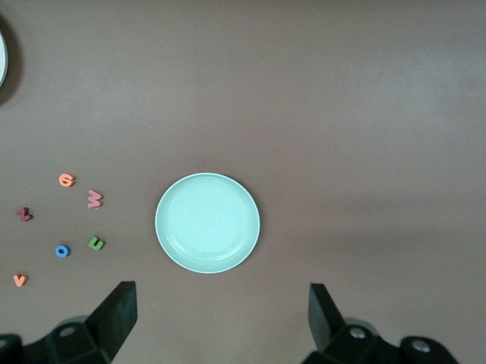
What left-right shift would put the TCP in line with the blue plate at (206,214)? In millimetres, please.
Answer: Left by 59 mm.
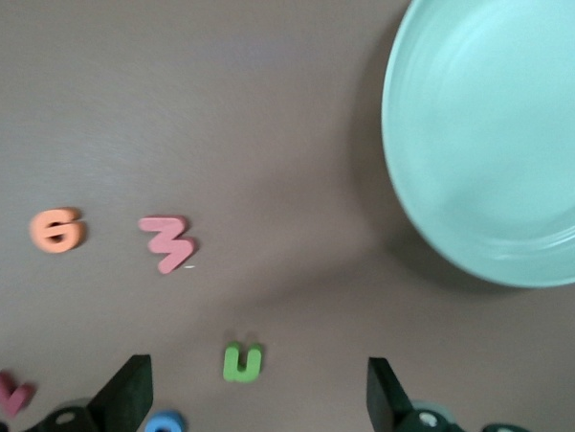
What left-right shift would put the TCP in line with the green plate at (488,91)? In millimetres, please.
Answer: Right by 126 mm.
